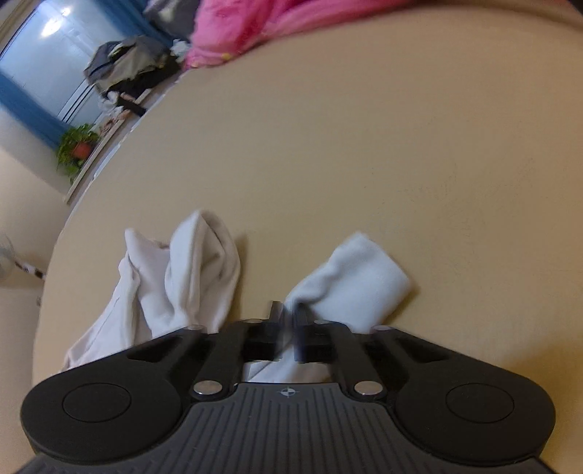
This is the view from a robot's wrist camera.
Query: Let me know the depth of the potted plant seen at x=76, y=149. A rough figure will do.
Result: approximately 153 cm
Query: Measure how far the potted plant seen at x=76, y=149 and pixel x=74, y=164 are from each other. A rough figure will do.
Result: approximately 12 cm
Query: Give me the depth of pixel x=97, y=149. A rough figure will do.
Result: approximately 143 cm
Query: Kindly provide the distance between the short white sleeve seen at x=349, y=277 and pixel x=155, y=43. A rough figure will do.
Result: approximately 226 cm
